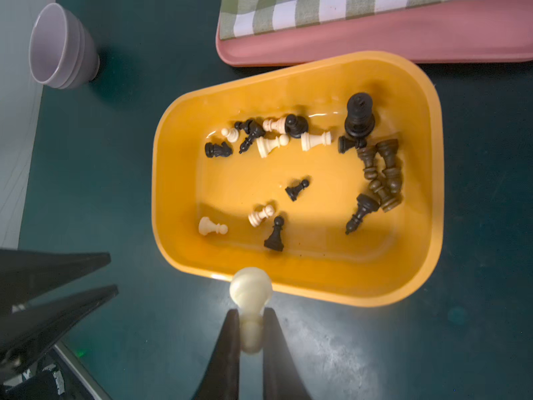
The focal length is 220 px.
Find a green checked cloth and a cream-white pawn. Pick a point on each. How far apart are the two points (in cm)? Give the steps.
Green checked cloth: at (247, 17), depth ≈ 25.2 cm
Cream-white pawn: at (207, 227), depth ≈ 26.6 cm
Gap in the image plane ≈ 22.7 cm
Depth gap = 26.6 - 25.2 = 1.4 cm
Distance = sqrt(gap in the image plane^2 + depth gap^2) = sqrt(22.7^2 + 1.4^2) = 22.7 cm
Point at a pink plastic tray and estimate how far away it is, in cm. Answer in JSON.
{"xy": [465, 31], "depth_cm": 17.7}
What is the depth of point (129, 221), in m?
0.358
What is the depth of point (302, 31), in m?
0.235
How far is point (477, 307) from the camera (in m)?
0.178
